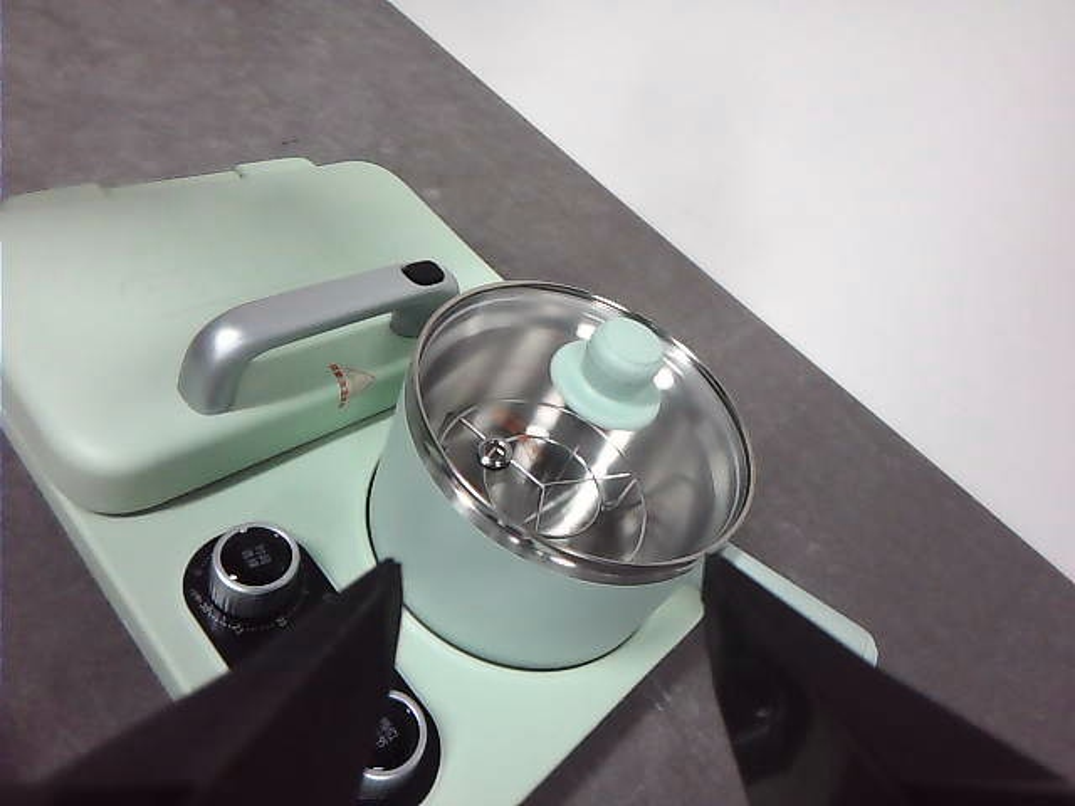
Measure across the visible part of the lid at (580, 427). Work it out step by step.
True size ≈ 10.7 cm
Opposite edges: (518, 553), (637, 316)
Apparent size = √((637 - 518)² + (553 - 316)²) = 265 px
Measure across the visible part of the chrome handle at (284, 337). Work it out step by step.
True size ≈ 13.4 cm
Opposite edges: (178, 380), (448, 272)
Apparent size = √((448 - 178)² + (380 - 272)²) = 291 px
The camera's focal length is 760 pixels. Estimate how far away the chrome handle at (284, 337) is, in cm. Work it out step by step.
Distance from the camera = focal length × true size / apparent size = 760 × 13.4 / 291 = 35.0 cm
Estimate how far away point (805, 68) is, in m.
0.623
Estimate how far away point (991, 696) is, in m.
0.501
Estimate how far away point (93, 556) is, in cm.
30.3
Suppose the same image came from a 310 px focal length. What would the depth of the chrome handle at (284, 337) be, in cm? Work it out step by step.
Distance from the camera = focal length × true size / apparent size = 310 × 13.4 / 291 = 14.3 cm
